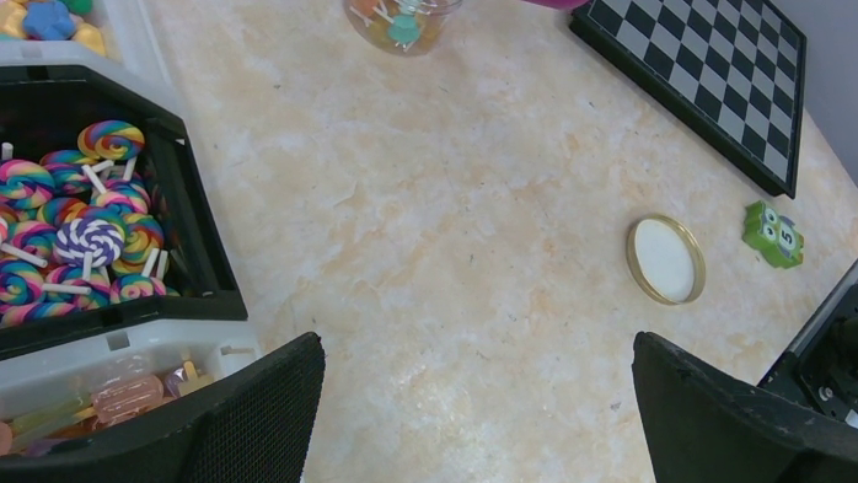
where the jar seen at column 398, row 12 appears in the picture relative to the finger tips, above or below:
above
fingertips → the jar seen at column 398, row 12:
0.326 m
